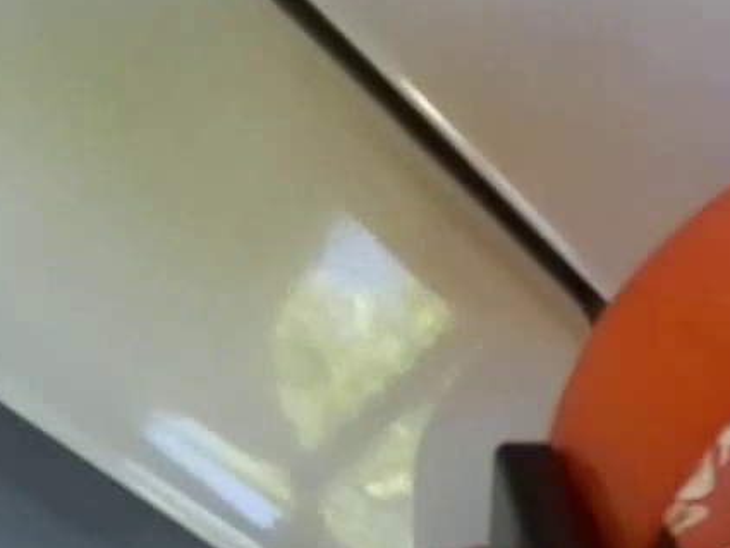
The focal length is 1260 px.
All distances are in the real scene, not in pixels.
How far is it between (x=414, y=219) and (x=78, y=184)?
5.8 centimetres

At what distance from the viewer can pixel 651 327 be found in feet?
0.508

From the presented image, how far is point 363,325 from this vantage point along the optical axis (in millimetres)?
231

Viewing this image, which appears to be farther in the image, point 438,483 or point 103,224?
point 438,483

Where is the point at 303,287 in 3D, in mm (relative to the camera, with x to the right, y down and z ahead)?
(-11, 3, 225)

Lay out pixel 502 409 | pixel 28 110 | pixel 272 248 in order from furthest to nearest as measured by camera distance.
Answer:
pixel 502 409
pixel 272 248
pixel 28 110

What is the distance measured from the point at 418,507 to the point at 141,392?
0.209 feet

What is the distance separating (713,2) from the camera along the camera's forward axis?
0.215m

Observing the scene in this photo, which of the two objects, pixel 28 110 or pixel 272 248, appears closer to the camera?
pixel 28 110

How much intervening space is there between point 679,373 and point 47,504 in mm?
179

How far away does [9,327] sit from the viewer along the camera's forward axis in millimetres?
215

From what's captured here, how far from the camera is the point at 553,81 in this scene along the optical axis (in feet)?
0.709

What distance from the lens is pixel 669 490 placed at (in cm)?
13.5

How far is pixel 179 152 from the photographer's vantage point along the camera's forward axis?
20.9 centimetres

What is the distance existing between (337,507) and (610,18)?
0.346 feet

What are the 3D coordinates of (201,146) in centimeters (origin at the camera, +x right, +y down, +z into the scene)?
(-2.7, -2.1, 20.9)

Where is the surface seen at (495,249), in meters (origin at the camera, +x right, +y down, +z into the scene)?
(0.024, -0.004, 0.231)

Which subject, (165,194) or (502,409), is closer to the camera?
(165,194)

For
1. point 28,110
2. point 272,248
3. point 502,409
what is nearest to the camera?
point 28,110

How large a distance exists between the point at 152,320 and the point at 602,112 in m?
0.086

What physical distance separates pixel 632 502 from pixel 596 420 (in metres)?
0.018

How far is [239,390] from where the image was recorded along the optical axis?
0.760ft

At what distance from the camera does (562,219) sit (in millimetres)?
229
